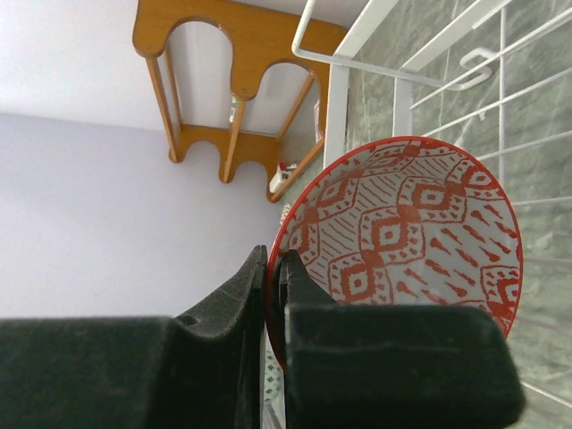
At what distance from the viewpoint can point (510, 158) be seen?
223 millimetres

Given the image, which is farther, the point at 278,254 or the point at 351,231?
the point at 351,231

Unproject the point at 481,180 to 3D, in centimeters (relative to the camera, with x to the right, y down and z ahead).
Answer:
(8.6, -1.4, 15.9)

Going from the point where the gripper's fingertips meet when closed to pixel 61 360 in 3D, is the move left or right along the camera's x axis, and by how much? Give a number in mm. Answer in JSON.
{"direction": "left", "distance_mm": 17}

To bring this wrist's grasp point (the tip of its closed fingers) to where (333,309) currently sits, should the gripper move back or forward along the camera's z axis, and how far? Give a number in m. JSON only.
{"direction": "back", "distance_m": 0.115}

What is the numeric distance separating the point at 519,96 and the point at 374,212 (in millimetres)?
138

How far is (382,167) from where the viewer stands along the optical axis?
0.161 meters

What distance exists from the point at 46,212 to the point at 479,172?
1.018m

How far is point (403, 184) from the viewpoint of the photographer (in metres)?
0.167

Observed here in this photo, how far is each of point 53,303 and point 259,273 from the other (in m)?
0.971

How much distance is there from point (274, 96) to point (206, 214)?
378mm

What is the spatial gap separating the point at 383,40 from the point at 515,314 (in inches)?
14.55

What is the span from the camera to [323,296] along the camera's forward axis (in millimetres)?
91

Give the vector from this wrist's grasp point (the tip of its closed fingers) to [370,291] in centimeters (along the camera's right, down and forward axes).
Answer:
(4.0, 2.1, 1.8)

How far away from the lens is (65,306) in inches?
34.01

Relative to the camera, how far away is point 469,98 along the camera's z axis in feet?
0.874

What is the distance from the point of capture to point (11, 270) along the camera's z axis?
84.9cm

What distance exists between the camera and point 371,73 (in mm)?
452

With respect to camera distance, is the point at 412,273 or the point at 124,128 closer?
the point at 412,273

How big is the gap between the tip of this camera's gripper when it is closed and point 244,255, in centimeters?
85.0

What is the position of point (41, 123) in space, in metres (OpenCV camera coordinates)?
(-0.662, -0.232, 0.916)

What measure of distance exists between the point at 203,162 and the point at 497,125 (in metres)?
0.858

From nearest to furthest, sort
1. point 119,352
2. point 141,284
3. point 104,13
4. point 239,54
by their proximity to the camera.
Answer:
point 119,352, point 239,54, point 104,13, point 141,284

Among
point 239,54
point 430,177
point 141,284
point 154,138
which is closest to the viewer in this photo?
point 430,177

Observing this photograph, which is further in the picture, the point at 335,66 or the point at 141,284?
the point at 141,284

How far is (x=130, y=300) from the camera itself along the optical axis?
0.898 metres

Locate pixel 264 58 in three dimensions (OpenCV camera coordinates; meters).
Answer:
(-0.040, -0.222, 0.508)
